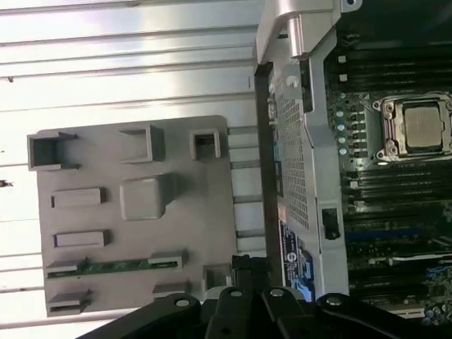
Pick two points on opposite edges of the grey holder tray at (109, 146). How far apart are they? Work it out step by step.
Physical size ~ 21.6 cm
Edges: (39, 224), (233, 207)
Apparent size = sqrt((233 - 39)**2 + (224 - 207)**2) = 195 px
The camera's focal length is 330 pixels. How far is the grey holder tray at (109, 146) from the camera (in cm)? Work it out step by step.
Depth = focal length * physical size / apparent size = 330 * 21.6 / 195 = 36.6 cm
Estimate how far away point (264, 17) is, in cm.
26.3
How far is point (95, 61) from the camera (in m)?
0.375
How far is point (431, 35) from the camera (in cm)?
33.6
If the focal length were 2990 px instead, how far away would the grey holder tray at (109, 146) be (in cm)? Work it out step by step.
Depth = focal length * physical size / apparent size = 2990 * 21.6 / 195 = 331.2 cm
